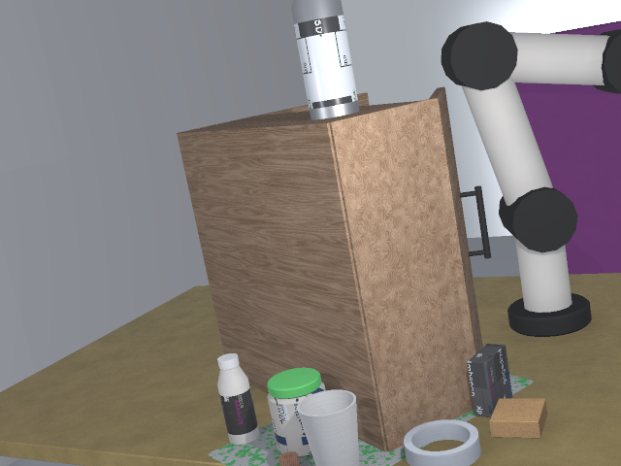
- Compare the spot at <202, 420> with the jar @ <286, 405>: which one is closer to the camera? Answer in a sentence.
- Between the spot at <202, 420> and the jar @ <286, 405>, the lens is nearest to the jar @ <286, 405>.
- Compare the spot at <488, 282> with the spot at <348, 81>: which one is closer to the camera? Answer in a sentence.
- Between the spot at <488, 282> and the spot at <348, 81>, the lens is nearest to the spot at <348, 81>.
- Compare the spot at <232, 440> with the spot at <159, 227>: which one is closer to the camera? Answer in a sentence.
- Between the spot at <232, 440> and the spot at <159, 227>, the lens is nearest to the spot at <232, 440>.
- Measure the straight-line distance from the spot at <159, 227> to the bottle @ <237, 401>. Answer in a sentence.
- The real-world distance between the spot at <159, 227> and the bottle @ <237, 401> is approximately 130.1 inches.
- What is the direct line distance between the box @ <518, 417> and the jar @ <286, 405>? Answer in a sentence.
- The box @ <518, 417> and the jar @ <286, 405> sit about 12.1 inches from each other.
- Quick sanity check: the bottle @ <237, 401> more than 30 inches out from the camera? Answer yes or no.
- yes
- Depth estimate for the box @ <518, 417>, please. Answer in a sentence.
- From the viewpoint of this photo, the box @ <518, 417> is 42.0 inches away.
